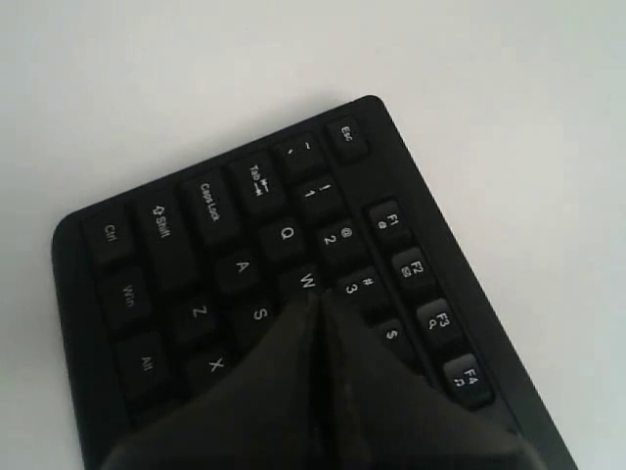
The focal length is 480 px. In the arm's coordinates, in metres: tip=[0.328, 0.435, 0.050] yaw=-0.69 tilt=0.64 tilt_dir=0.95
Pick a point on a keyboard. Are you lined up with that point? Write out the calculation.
Keyboard: at (177, 269)
Spot straight below the gripper: (320, 351)
Offset right in the picture ≈ -0.051 m
Offset up in the picture ≈ 0.027 m
Picture right, in the arm's axes = (cos(yaw), sin(yaw)) = (cos(-0.69), sin(-0.69)) = (0.771, -0.637)
Picture up, in the arm's axes = (-sin(yaw), cos(yaw)) = (0.637, 0.771)
Move = offset right · picture right + offset up · picture up = -0.051 · (0.771, -0.637) + 0.027 · (0.637, 0.771) = (-0.022, 0.053) m
New position = tip + move = (0.328, 0.435) + (-0.022, 0.053) = (0.306, 0.488) m
Length of the move = √((-0.022)² + 0.053²) = 0.057 m
Lined up (within 0.02 m)? 0.057 ≥ 0.02, so no
